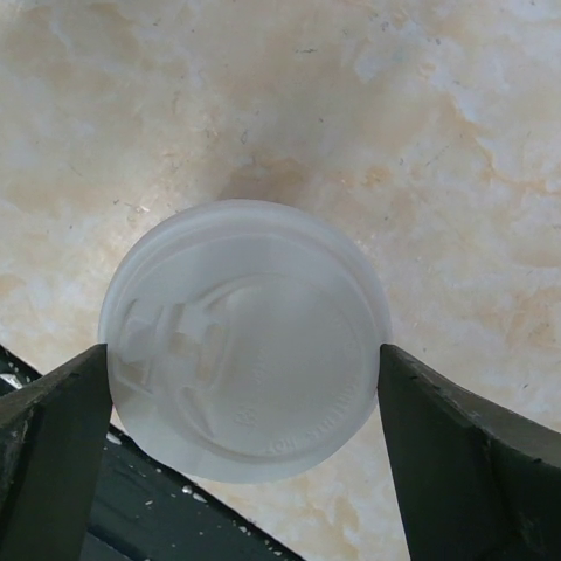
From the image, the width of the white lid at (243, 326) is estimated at 0.081 m.
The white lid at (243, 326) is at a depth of 0.140 m.
